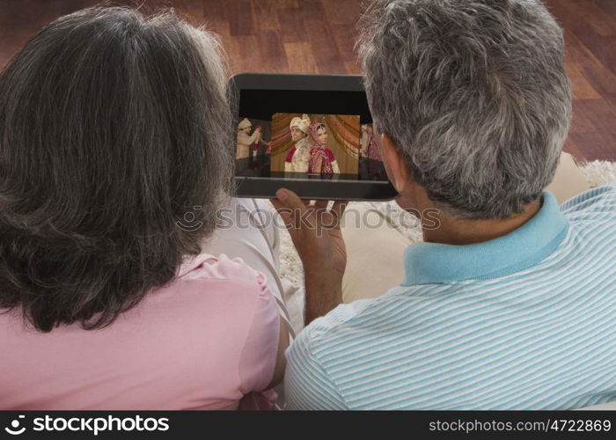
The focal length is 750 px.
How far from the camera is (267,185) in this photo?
4.22 feet

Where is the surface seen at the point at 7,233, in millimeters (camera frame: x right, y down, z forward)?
(-363, 16, 903)

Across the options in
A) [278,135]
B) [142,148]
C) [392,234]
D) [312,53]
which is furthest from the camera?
[312,53]

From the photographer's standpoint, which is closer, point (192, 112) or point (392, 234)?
point (192, 112)

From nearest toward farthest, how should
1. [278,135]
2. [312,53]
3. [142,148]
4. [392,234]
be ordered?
[142,148] → [278,135] → [392,234] → [312,53]

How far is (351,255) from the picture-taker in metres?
1.55

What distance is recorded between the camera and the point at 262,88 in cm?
134

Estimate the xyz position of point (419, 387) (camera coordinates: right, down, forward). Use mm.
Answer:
(125, 189, 843)

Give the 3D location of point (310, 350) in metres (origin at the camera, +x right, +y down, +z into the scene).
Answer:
(0.00, 0.16, 0.90)

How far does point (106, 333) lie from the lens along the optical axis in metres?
0.92

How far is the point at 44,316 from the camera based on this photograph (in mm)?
904

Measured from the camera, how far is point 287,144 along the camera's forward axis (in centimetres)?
136

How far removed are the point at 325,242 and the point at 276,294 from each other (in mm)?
126

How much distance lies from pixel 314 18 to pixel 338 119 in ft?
6.34

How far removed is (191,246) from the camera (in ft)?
3.24

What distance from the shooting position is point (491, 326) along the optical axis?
818 millimetres

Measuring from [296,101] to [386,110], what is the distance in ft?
1.52

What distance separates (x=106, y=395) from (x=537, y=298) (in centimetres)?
54

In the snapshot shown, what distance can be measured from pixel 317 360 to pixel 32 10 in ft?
9.37

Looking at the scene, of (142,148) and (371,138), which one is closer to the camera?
(142,148)

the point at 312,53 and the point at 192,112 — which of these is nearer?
the point at 192,112

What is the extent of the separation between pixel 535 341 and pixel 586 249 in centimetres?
14

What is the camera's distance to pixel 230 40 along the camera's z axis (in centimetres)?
301
